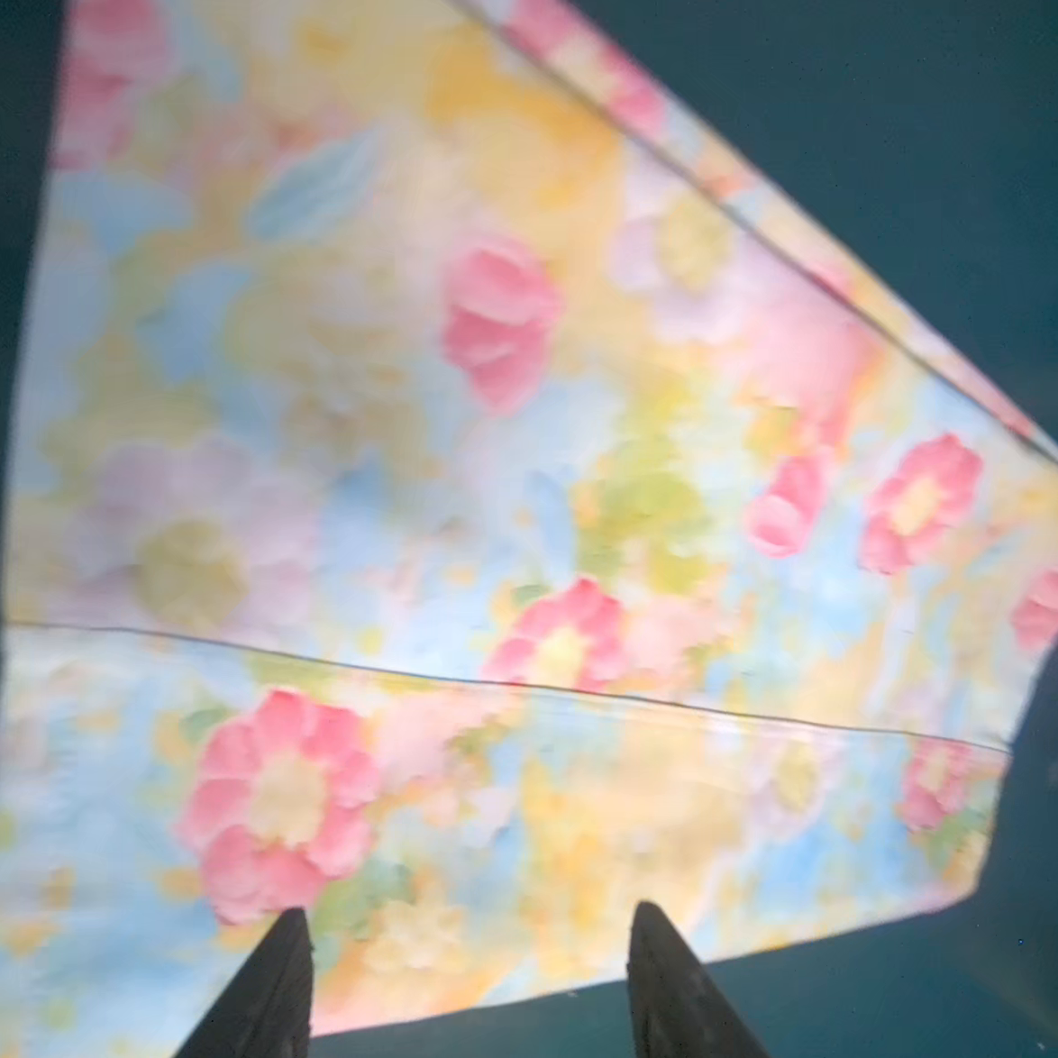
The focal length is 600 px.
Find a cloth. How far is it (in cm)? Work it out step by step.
Pixel: (550, 567)
Endpoints: (521, 996), (599, 35)
Size in pixels = √((599 - 521)² + (996 - 35)²) = 964 px
True size ≈ 25.9 cm
Distance = focal length · true size / size in pixels = 600 · 25.9 / 964 = 16.1 cm
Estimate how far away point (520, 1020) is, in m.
0.204
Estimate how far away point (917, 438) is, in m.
0.218
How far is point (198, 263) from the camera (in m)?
0.124
